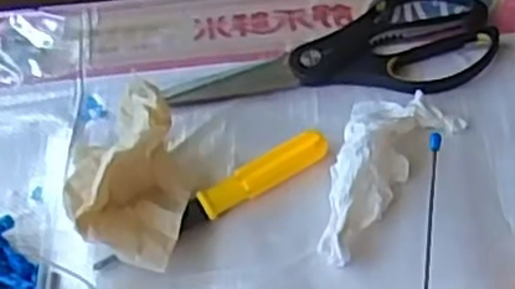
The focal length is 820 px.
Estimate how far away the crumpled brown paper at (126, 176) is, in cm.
45.7
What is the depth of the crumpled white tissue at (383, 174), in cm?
46.7
